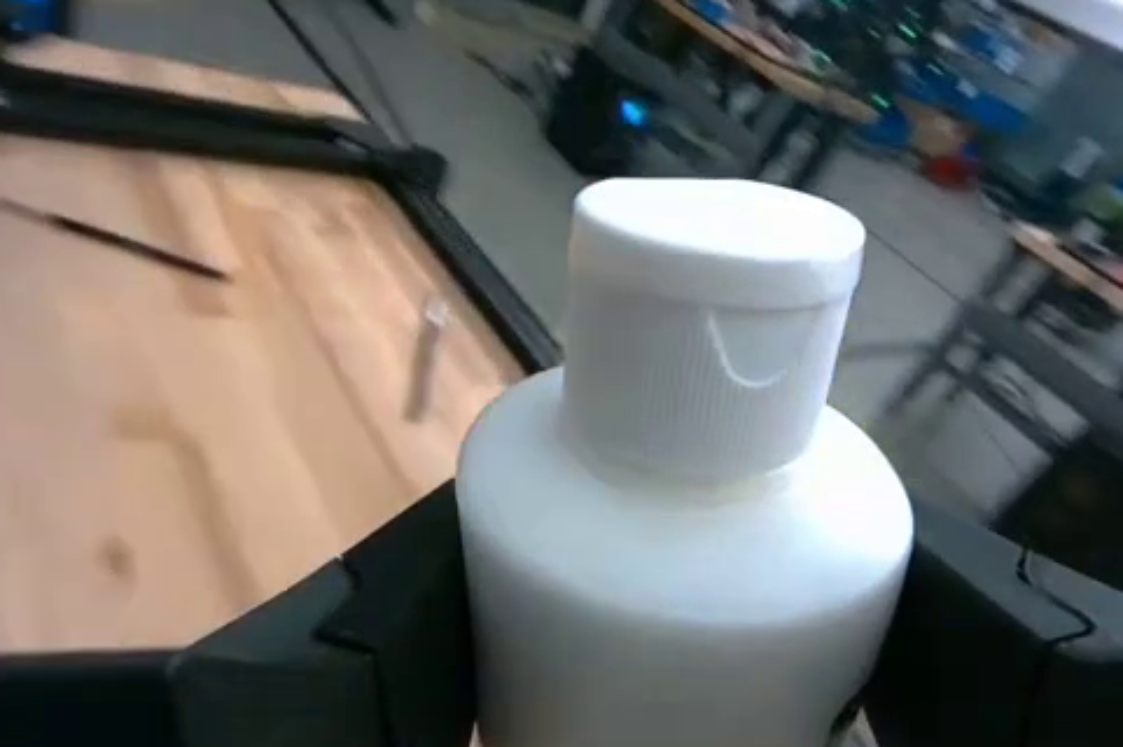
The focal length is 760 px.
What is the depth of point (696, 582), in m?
0.069
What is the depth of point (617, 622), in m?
0.069
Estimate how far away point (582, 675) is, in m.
0.072
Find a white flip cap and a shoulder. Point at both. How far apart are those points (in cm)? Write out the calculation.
White flip cap: pixel (710, 306), depth ≈ 6.5 cm
Shoulder: pixel (535, 538), depth ≈ 7.2 cm
Gap across the image ≈ 2.6 cm
Depth gap = 7.2 - 6.5 = 0.7 cm
Distance = sqrt(gap across the image^2 + depth gap^2) = sqrt(2.6^2 + 0.7^2) = 2.7 cm
